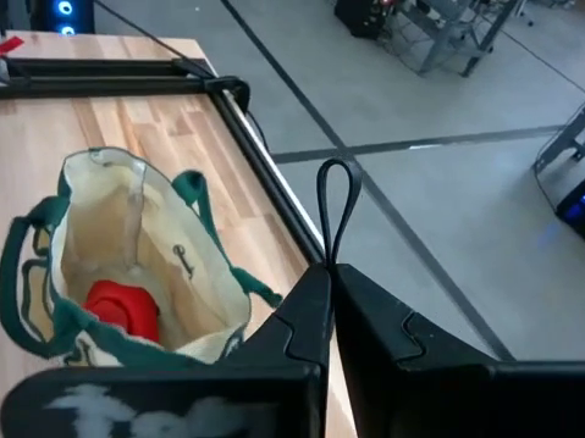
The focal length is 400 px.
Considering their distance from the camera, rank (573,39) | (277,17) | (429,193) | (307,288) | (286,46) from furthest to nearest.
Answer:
(573,39) > (277,17) > (286,46) > (429,193) > (307,288)

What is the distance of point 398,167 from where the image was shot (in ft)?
7.493

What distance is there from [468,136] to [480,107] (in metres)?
0.553

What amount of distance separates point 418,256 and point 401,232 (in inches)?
5.79

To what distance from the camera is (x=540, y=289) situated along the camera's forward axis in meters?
1.930

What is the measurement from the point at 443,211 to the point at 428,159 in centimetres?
44.8

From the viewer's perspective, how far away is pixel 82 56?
64.1cm

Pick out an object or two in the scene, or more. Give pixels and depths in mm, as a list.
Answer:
- bag (121, 264): 404 mm

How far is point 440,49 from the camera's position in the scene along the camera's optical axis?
3194 mm

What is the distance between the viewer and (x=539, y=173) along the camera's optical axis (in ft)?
8.868

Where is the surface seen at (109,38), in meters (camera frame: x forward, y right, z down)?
(0.701, -0.322, -0.319)

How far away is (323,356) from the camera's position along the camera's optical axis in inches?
2.40

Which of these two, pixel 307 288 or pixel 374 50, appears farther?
pixel 374 50

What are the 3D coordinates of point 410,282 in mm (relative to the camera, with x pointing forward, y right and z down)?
(1734, 522, 279)

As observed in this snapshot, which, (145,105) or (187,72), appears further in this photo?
(187,72)

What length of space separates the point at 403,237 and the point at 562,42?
16.782ft

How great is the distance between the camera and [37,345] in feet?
0.814

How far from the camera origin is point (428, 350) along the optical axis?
6.2cm
